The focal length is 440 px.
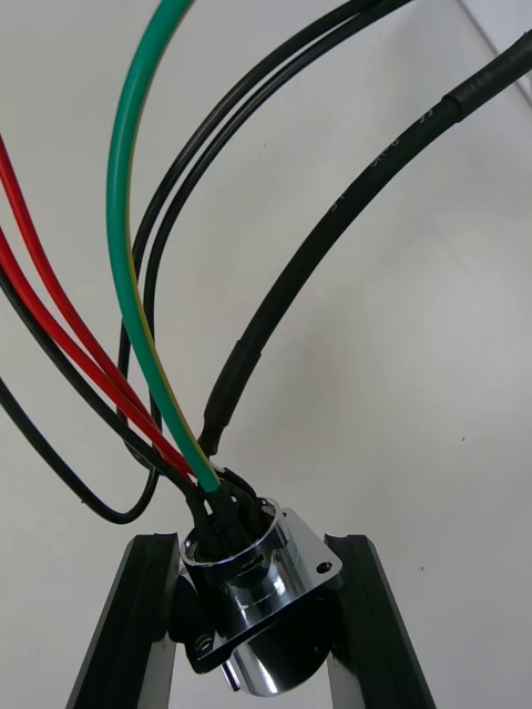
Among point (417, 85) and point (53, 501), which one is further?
point (417, 85)

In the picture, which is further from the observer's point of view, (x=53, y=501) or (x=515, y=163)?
(x=515, y=163)

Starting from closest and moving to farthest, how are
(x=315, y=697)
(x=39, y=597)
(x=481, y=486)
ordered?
(x=39, y=597) < (x=315, y=697) < (x=481, y=486)

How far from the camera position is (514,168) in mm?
316

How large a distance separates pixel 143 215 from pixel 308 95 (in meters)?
0.14

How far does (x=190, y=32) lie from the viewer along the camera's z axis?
0.26 meters

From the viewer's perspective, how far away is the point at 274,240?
0.26 m

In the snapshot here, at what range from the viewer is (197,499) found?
0.09m

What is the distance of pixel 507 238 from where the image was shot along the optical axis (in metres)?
0.31

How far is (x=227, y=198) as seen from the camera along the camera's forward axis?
0.840 ft

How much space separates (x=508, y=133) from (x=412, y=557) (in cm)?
30.8

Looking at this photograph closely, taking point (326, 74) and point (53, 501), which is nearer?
point (53, 501)

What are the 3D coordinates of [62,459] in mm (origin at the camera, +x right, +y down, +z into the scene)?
(-103, 55, 222)

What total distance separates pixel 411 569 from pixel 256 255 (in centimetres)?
22.2

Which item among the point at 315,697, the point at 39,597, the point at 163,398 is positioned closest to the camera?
the point at 163,398

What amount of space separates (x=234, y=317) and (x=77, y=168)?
0.12 metres

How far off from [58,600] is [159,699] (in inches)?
7.24

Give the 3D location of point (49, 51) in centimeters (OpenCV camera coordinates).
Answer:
(-11.5, -16.3, 23.2)

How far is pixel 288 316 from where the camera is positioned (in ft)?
0.86

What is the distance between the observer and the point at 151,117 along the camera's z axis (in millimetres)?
246

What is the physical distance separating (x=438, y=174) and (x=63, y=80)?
0.785 feet

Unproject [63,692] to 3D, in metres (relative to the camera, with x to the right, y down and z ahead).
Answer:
(-0.100, 0.172, 0.217)

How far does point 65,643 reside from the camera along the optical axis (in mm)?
219
